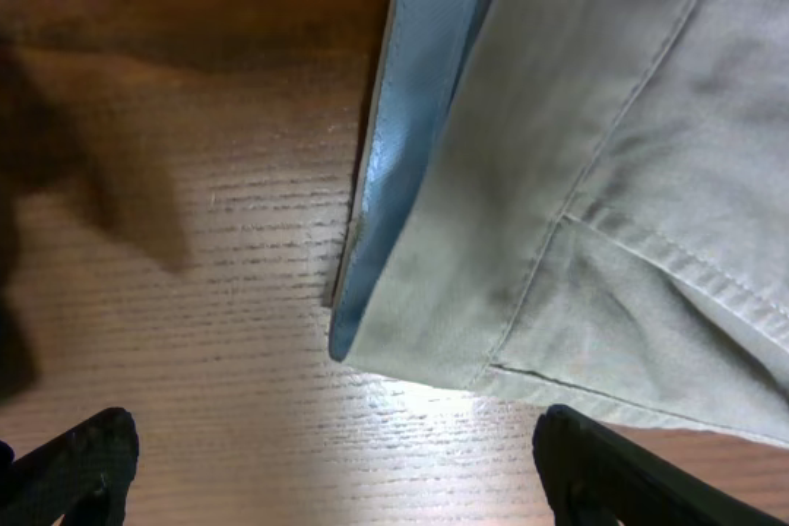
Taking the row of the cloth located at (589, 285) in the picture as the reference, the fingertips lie below it.
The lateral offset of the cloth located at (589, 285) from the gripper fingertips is 0.07 m to the right.
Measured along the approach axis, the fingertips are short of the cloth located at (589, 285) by 0.04 m.
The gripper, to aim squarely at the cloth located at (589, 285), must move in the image up.
